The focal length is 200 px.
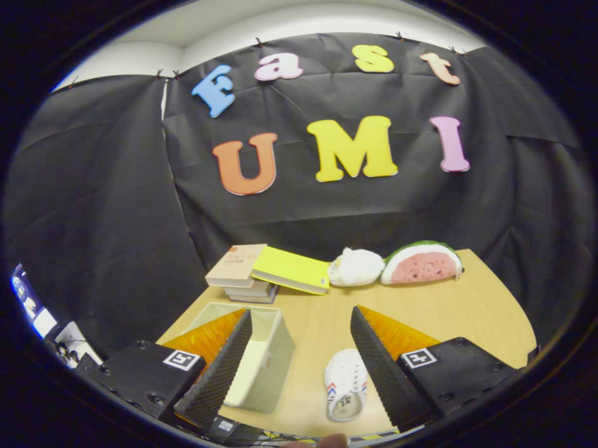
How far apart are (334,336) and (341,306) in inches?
5.22

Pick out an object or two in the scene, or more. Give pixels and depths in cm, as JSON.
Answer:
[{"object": "storage box", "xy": [261, 358], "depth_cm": 24.9}, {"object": "watermelon-slice cushion", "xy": [422, 263], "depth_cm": 52.3}, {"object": "wooden table", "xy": [458, 310], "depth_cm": 37.3}, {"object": "white plush toy", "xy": [355, 266], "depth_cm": 57.9}, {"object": "yellow book", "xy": [293, 269], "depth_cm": 62.7}]

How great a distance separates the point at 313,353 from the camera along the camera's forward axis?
36.5cm

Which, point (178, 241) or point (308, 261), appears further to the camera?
point (178, 241)

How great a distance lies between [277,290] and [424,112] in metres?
1.054

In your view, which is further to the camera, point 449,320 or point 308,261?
point 308,261

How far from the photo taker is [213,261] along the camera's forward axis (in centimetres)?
100.8

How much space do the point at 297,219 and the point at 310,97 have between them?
63.5cm

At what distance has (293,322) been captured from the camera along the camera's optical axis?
492 mm

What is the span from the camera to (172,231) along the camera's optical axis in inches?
35.78

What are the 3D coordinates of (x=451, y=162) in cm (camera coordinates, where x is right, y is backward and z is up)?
(68.6, -66.3, 32.7)

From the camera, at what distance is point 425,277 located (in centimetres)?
52.8

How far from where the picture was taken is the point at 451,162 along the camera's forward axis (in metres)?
0.664

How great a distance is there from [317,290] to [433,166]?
0.752m

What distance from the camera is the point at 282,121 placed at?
2.476ft

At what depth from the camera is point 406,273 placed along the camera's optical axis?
1.787 ft

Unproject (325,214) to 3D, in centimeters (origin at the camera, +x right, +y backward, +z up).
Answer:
(11.0, -83.6, 4.6)

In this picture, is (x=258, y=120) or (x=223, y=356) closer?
(x=223, y=356)
